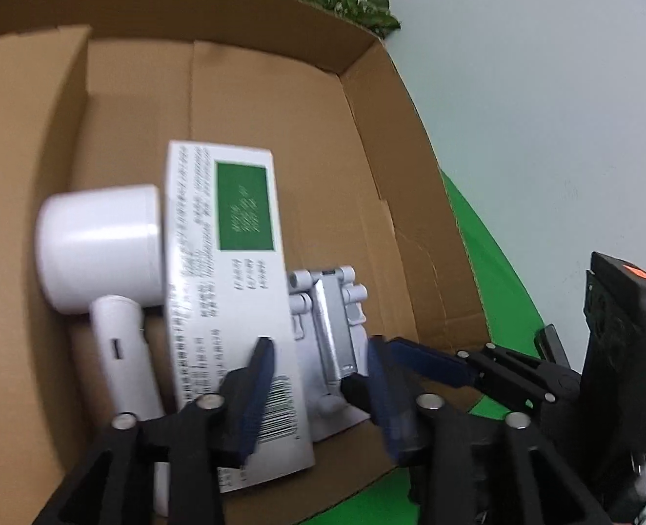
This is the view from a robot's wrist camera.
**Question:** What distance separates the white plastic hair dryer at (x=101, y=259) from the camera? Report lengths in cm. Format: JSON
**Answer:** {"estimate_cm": 8.8}

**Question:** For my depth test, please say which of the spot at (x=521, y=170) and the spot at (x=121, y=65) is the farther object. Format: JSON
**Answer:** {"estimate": "spot at (x=521, y=170)"}

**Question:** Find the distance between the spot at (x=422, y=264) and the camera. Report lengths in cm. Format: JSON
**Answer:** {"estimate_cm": 23.1}

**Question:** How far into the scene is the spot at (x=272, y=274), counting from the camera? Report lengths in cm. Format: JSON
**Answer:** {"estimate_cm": 14.2}

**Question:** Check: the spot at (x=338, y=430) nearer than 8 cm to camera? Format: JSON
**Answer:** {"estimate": false}

